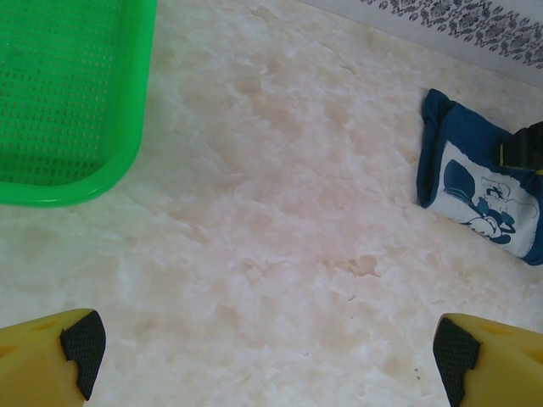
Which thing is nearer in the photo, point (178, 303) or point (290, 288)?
point (178, 303)

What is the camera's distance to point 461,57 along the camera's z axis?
62.6 centimetres

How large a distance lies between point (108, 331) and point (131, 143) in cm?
16.9

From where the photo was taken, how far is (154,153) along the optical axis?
37.1 centimetres

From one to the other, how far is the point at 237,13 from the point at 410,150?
327 mm

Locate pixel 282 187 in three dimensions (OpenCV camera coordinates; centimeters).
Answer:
(2.0, -2.3, 40.8)

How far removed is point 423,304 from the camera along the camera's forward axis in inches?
16.32

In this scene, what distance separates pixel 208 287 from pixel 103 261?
10.3 centimetres

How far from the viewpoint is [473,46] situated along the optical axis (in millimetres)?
602

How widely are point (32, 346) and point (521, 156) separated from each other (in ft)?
1.905

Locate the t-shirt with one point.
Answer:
(484, 191)

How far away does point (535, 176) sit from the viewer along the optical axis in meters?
0.525

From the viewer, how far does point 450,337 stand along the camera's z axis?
0.285ft

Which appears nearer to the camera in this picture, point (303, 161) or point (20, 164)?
point (20, 164)

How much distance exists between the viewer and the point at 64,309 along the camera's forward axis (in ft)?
0.964

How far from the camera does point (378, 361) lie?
37.0cm

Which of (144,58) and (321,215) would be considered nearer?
(144,58)

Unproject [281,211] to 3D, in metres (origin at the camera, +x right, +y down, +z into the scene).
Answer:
(0.018, 0.006, 0.396)
